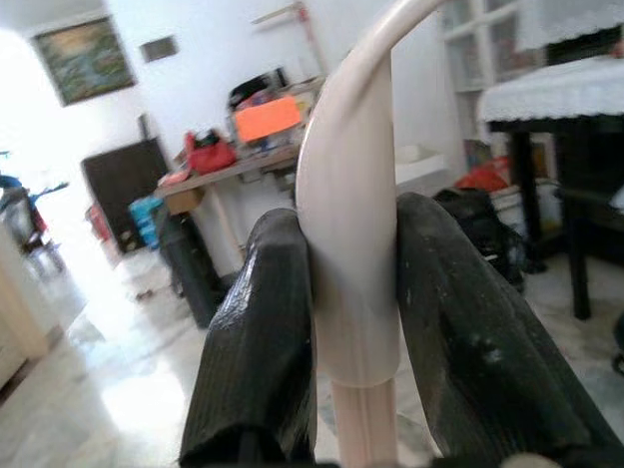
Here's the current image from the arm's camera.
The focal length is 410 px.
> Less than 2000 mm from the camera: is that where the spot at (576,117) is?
yep
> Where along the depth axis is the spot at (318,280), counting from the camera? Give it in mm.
Close to 86 mm.
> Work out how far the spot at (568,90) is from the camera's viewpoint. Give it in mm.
Roughly 1065 mm from the viewpoint.
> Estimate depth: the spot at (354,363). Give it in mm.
Roughly 96 mm.
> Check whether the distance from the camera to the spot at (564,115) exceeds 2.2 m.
nope
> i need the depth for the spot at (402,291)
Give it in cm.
The spot at (402,291) sits about 8.0 cm away.
